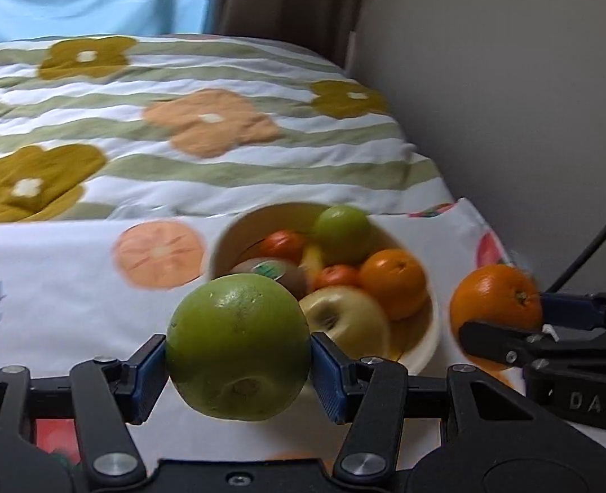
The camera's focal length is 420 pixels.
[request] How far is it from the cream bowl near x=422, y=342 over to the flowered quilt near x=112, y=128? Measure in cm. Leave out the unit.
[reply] 70.4
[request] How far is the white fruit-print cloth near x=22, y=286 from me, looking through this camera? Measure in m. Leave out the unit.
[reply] 0.285
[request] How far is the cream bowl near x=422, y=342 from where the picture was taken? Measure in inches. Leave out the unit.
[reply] 12.6
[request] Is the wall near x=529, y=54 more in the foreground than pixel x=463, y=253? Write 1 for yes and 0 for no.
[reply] 0
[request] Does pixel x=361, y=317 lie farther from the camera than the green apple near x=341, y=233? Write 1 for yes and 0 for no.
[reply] 0
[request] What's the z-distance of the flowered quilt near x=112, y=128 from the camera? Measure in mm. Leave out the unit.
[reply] 746
